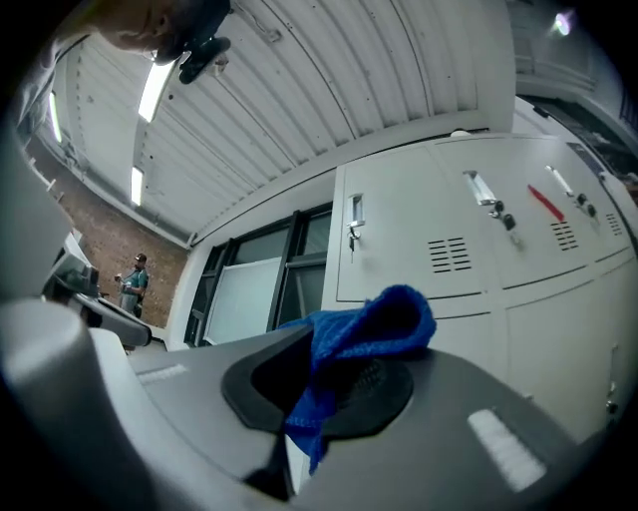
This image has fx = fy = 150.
What is the distance between the surface at <389, 257> and the surface at <371, 296>, measured point to point?
=> The real-world distance between the surface at <389, 257> and the surface at <371, 296> is approximately 7.7 cm.
Seen from the camera, which is farther off, the surface at <336, 284> or the surface at <213, 177>?
=> Measured from the camera, the farther of the surface at <336, 284> and the surface at <213, 177> is the surface at <213, 177>.
What's the camera-distance offset of the surface at <207, 320> beyond the surface at <389, 257>?
=> The offset in depth of the surface at <207, 320> relative to the surface at <389, 257> is 173.3 cm.
Which is closer to where the photo was taken from, the surface at <342, 220> or the surface at <339, 141>?
=> The nearer to the camera, of the surface at <342, 220> and the surface at <339, 141>, is the surface at <342, 220>.
Between the surface at <339, 141> and the surface at <336, 284>, how far is it?
=> The vector from the surface at <336, 284> to the surface at <339, 141> has a length of 152.0 cm.
distance camera the surface at <371, 296>
=> The distance between the lens and the surface at <371, 296> is 24.5 cm.
How far apart are the surface at <207, 320> and the surface at <342, 220> in real space, point to point?
=> The surface at <342, 220> lies at a distance from the surface at <207, 320> of about 279.5 cm.
